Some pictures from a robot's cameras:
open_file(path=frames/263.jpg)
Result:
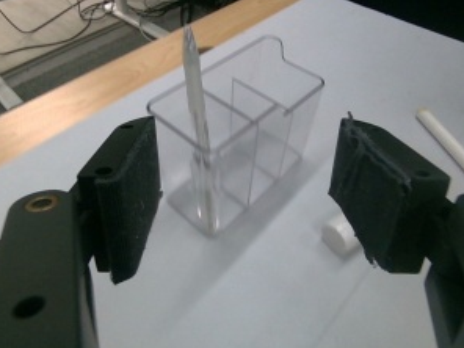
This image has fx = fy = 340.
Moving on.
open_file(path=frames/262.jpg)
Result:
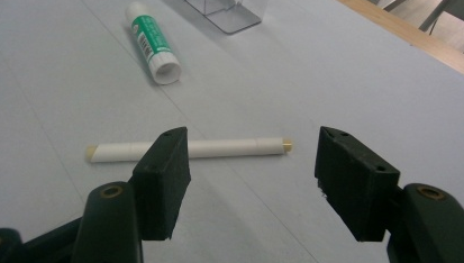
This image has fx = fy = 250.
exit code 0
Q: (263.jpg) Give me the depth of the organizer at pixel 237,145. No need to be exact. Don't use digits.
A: twenty-one centimetres
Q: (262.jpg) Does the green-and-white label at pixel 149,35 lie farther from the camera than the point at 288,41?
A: no
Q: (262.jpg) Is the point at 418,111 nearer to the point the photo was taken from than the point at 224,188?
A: no
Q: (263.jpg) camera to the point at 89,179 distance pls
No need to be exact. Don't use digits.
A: eight centimetres
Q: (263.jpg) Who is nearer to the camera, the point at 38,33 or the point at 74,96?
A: the point at 74,96
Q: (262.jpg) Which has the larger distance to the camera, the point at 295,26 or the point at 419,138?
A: the point at 295,26
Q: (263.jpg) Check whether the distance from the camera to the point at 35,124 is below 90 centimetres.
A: yes
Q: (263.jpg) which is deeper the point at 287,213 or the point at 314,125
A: the point at 314,125
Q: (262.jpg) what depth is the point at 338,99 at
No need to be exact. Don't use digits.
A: twenty-four centimetres
